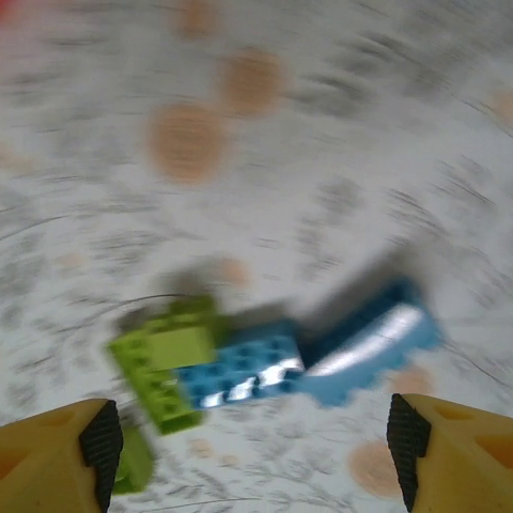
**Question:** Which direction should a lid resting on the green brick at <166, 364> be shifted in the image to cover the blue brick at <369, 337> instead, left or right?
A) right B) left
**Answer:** A

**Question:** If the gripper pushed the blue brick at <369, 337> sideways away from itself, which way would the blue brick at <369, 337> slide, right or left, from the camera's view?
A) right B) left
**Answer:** A

